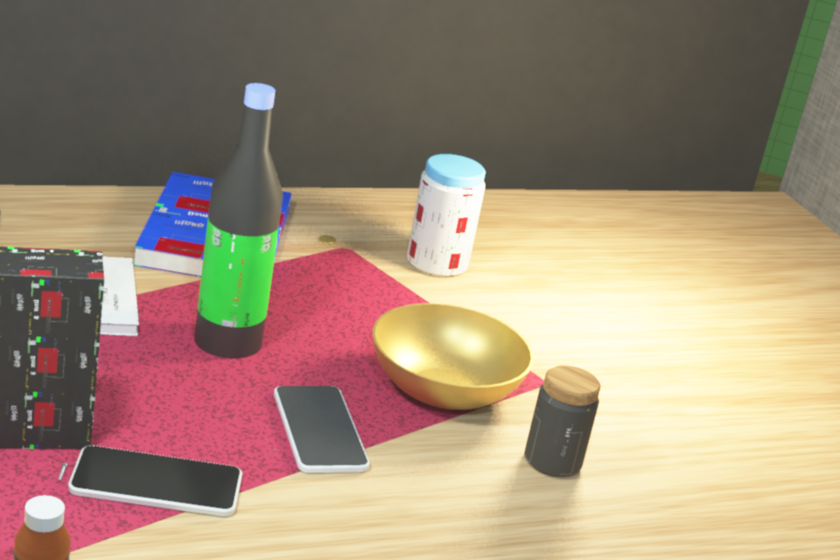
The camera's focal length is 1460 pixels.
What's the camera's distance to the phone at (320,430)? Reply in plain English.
Somewhere near 1.49 m.
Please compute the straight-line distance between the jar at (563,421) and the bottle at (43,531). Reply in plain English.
It's about 0.55 m.
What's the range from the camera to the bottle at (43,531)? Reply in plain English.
Close to 1.15 m.
